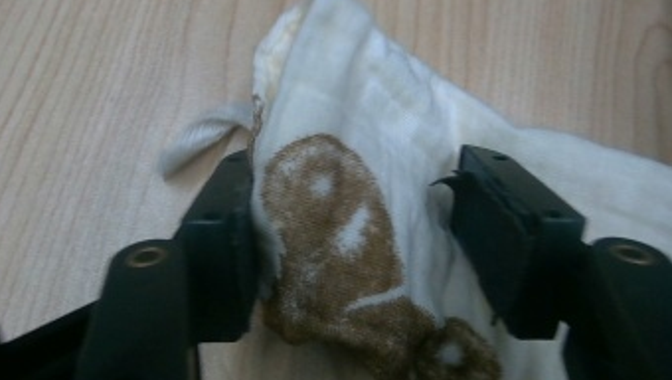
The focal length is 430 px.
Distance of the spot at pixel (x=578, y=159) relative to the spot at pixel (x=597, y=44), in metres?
Around 0.049 m.
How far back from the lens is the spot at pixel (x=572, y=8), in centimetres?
Around 13.5 cm.
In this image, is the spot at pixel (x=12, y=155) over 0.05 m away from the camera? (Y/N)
Y.
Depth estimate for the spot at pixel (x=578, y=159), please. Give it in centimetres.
Around 10.6 cm.
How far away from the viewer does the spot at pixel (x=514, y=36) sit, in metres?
Around 0.131 m.
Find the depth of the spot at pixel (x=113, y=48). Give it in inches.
Around 4.8 in.
